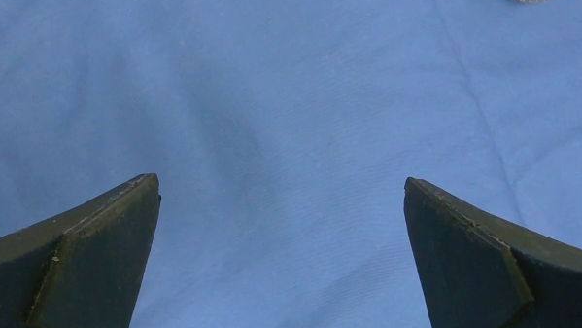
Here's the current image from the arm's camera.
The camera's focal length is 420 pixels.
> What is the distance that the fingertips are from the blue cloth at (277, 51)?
14.0 cm
